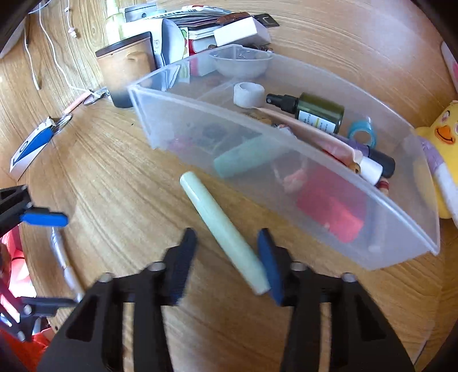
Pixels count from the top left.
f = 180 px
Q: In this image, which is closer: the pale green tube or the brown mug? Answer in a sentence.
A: The closer one is the pale green tube.
